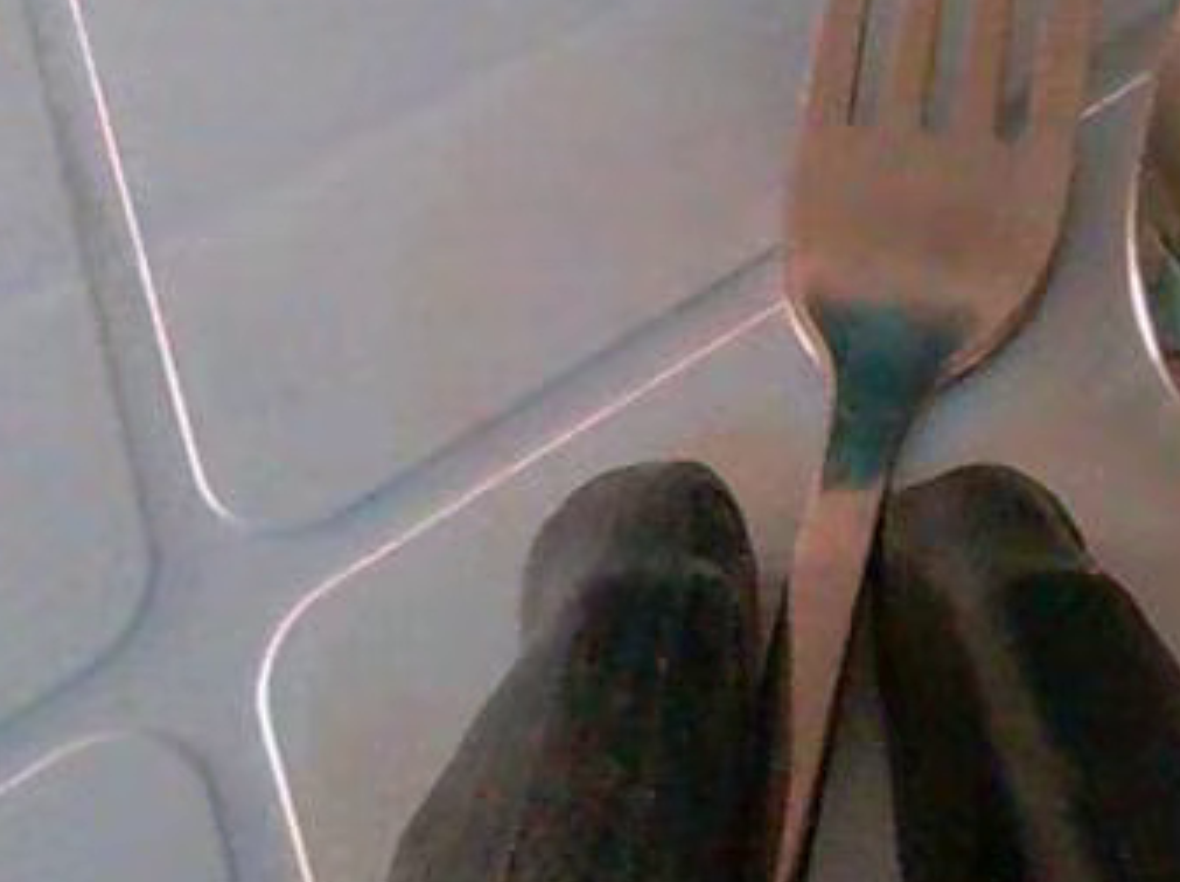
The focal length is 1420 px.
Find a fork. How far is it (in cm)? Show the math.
Location: (922, 197)
Opposite edges: (787, 264), (1028, 307)
Size in pixels = √((1028 - 787)² + (307 - 264)²) = 245 px
Physical size ≈ 2.0 cm
Distance = focal length · physical size / size in pixels = 1420 · 2.0 / 245 = 11.6 cm
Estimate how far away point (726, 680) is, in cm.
7.3
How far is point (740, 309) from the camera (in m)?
0.114
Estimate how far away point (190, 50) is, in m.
0.140
